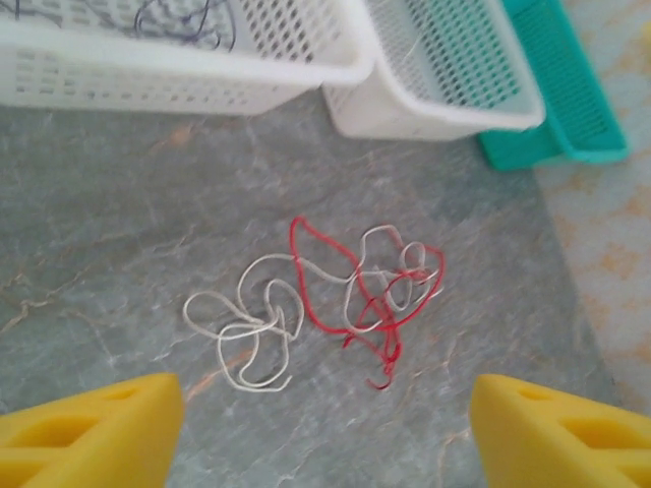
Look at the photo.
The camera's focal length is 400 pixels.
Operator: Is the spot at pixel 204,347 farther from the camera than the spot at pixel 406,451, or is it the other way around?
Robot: When the spot at pixel 204,347 and the spot at pixel 406,451 are compared by camera distance, the farther is the spot at pixel 406,451.
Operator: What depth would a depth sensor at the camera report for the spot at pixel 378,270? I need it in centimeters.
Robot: The distance from the camera to the spot at pixel 378,270 is 37.0 cm.
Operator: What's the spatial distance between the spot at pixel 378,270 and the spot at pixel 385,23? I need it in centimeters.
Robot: As the crow flies, the spot at pixel 378,270 to the spot at pixel 385,23 is 33.3 cm.
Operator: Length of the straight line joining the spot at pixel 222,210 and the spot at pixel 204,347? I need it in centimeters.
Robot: A string stretched from the spot at pixel 222,210 to the spot at pixel 204,347 would measure 10.0 cm.
